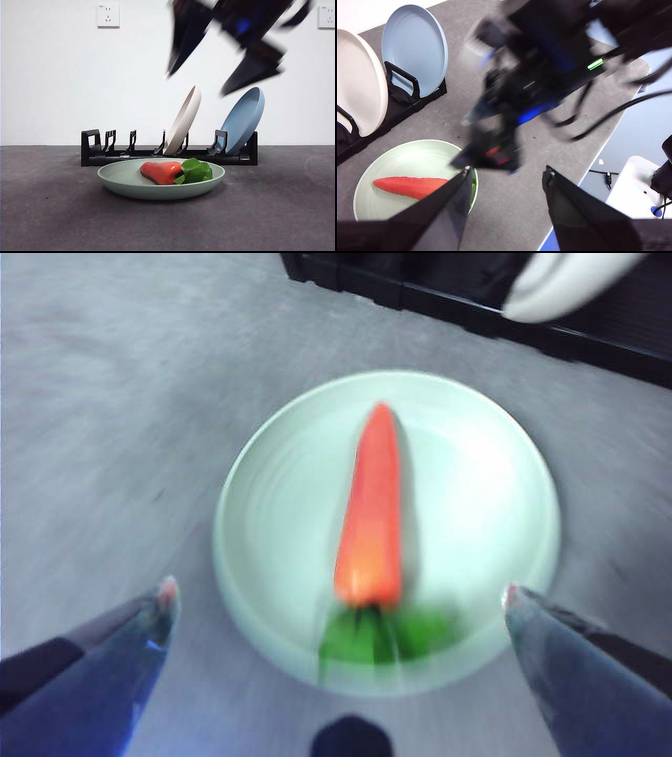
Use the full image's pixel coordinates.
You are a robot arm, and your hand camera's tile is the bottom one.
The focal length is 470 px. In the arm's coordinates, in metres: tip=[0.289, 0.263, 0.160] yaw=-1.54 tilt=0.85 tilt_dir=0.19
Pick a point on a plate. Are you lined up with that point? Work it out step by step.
Plate: pixel (472, 495)
Spot straight below the gripper: (380, 657)
Gap right in the picture ≈ 0.057 m
Gap up in the picture ≈ 0.099 m
Picture right, in the arm's axes = (cos(yaw), sin(yaw)) = (cos(-1.54), sin(-1.54)) = (0.031, -1.000)
Picture up, in the arm's axes = (-sin(yaw), cos(yaw)) = (1.000, 0.031)
Move = gap right * picture right + gap up * picture up = 0.057 * (0.031, -1.000) + 0.099 * (1.000, 0.031) = (0.101, -0.054) m
New position = tip + move = (0.289, 0.263) + (0.101, -0.054) = (0.390, 0.209) m
Distance to move = sqrt(0.101^2 + (-0.054)^2) = 0.115 m
Lined up (within 0.02 m)? 0.115 >= 0.02, so no
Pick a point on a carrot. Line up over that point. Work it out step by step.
Carrot: pixel (373, 506)
Spot straight below the gripper: (380, 657)
Gap right in the picture ≈ -0.001 m
Gap up in the picture ≈ 0.082 m
Picture right, in the arm's axes = (cos(yaw), sin(yaw)) = (cos(-1.54), sin(-1.54)) = (0.031, -1.000)
Picture up, in the arm's axes = (-sin(yaw), cos(yaw)) = (1.000, 0.031)
Move = gap right * picture right + gap up * picture up = -0.001 * (0.031, -1.000) + 0.082 * (1.000, 0.031) = (0.082, 0.004) m
New position = tip + move = (0.289, 0.263) + (0.082, 0.004) = (0.371, 0.267) m
Distance to move = sqrt(0.082^2 + 0.004^2) = 0.082 m
Lined up to begin with (within 0.02 m)? 0.082 >= 0.02, so no
